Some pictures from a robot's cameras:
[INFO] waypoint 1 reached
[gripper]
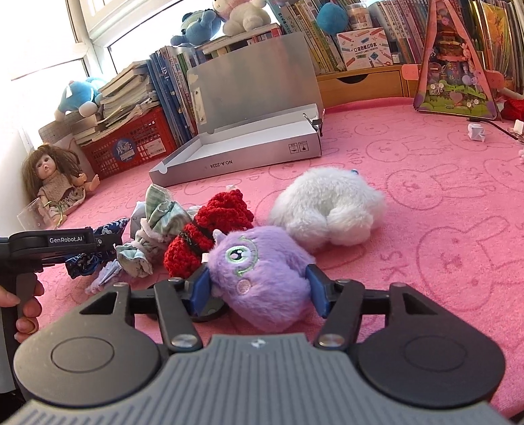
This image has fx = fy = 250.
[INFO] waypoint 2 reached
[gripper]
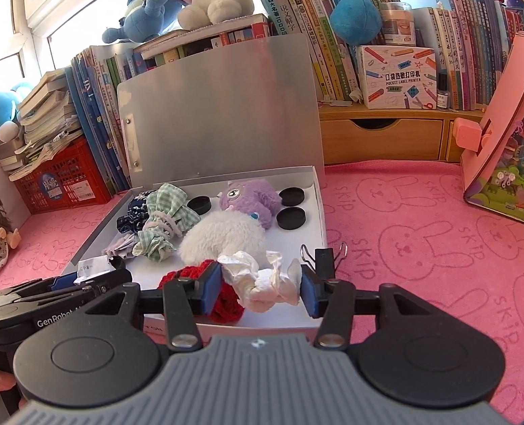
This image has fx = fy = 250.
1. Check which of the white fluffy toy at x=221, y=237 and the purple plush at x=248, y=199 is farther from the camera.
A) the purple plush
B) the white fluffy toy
A)
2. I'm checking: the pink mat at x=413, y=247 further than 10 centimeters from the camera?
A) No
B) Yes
B)
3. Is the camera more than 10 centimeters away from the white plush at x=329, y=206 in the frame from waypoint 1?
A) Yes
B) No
A)
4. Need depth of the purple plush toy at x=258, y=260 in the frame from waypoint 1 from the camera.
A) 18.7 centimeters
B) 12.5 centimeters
B)
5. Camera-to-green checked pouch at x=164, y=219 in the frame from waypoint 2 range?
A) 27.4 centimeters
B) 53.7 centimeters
A)
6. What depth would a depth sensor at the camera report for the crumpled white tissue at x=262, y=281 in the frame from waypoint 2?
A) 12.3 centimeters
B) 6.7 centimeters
A)
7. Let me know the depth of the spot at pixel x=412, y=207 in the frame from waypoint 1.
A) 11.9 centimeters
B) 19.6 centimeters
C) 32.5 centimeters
B)
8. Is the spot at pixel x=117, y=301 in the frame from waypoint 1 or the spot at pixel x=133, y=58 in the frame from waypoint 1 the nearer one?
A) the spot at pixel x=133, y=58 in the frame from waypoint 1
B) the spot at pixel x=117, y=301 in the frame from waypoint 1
B)
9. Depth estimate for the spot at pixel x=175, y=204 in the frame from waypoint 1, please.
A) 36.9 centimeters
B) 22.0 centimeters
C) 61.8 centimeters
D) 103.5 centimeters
B)
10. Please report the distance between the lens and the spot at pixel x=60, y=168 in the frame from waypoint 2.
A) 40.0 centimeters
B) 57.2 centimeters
A)
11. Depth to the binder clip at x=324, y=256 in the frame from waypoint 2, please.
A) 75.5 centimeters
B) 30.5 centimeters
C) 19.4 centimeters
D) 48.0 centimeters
C)
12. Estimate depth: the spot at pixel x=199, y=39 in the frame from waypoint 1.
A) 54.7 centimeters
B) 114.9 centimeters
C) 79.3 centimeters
A)
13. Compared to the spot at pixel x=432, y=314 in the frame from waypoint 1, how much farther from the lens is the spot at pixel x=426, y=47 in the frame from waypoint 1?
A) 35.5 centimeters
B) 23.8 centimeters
B)
